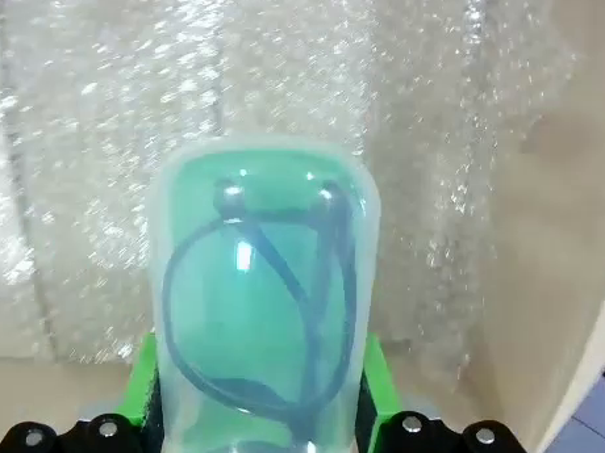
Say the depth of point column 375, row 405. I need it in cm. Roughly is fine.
Roughly 11 cm.
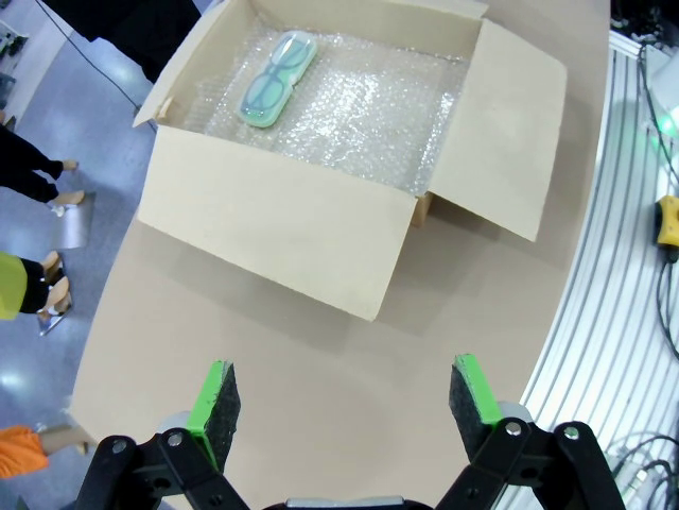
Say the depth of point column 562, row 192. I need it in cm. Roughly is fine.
Roughly 41 cm.
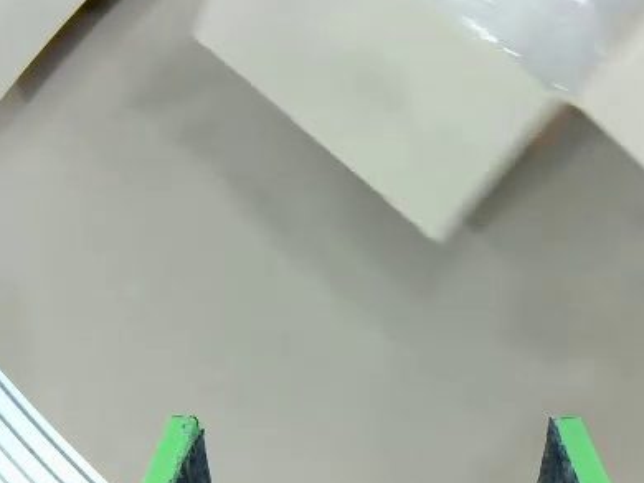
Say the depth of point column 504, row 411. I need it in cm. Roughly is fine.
Roughly 44 cm.
